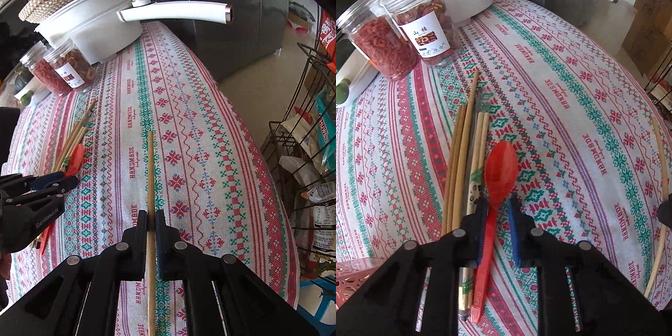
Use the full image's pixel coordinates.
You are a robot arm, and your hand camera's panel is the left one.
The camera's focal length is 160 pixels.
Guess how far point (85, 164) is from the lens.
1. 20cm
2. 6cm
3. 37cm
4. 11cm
1
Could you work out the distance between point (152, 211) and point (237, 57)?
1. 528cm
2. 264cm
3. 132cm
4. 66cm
4
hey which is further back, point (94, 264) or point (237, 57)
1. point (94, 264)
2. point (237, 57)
2
